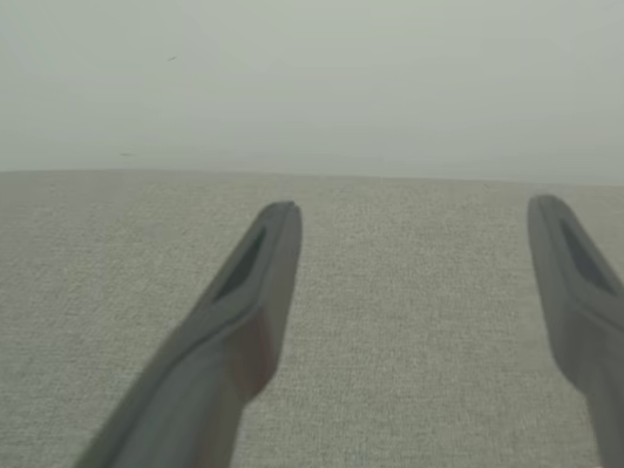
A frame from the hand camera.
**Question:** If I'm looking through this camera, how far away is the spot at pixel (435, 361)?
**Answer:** 28.9 cm

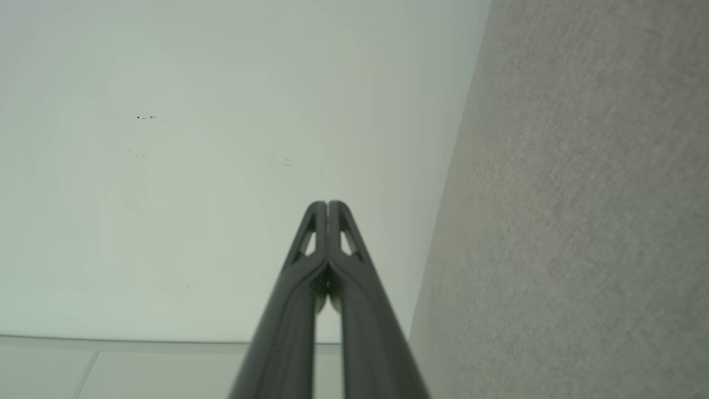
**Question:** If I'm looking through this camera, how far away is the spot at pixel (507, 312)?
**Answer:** 28.0 cm

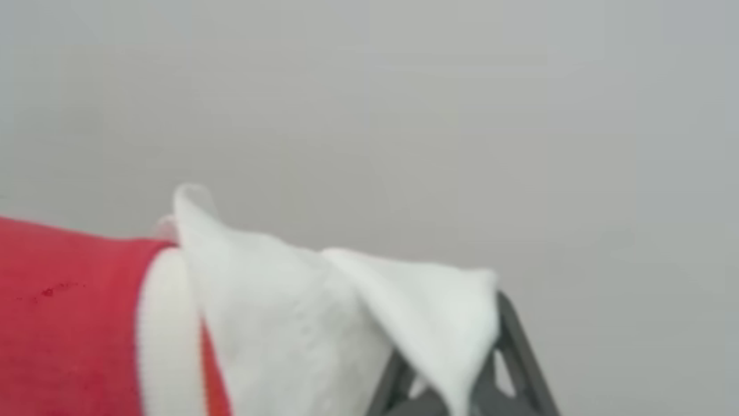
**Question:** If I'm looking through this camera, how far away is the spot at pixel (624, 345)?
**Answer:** 53.9 cm

